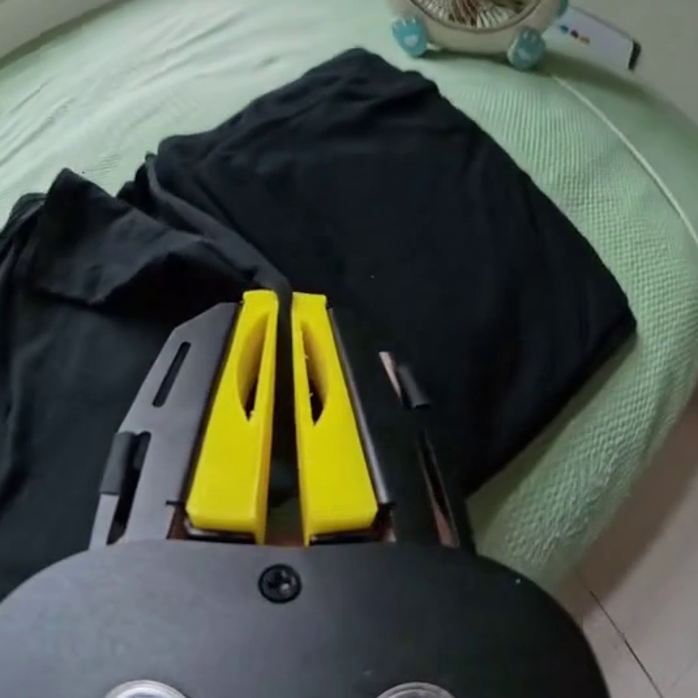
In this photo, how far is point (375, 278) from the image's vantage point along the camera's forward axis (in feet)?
0.723

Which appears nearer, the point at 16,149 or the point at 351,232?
the point at 351,232

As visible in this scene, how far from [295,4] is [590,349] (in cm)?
80.6

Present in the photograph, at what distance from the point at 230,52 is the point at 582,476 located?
2.310 ft

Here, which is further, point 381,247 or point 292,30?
point 292,30

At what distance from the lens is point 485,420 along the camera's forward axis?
8.14 inches

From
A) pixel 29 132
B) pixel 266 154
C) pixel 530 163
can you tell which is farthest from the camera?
pixel 29 132

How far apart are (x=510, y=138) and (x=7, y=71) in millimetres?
1312

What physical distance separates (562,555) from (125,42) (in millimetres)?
1072

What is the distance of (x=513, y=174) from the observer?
0.909 feet

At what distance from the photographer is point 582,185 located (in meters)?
0.333

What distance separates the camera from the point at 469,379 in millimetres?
208

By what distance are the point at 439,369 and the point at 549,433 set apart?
0.378 ft

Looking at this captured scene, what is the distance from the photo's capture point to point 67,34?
0.599 m

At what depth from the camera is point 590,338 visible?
24.7cm

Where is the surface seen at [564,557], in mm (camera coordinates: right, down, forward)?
(173, 166, 240)

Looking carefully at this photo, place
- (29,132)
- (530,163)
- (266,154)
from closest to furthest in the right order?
(266,154)
(530,163)
(29,132)

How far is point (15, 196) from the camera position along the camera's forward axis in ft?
1.044

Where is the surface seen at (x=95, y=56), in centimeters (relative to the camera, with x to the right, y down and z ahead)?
(-53.1, -62.5, 49.8)

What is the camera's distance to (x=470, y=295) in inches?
8.97

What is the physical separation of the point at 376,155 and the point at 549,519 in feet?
0.988

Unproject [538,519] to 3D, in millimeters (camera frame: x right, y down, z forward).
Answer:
(135, 121, 229)

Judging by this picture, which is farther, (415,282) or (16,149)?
(16,149)
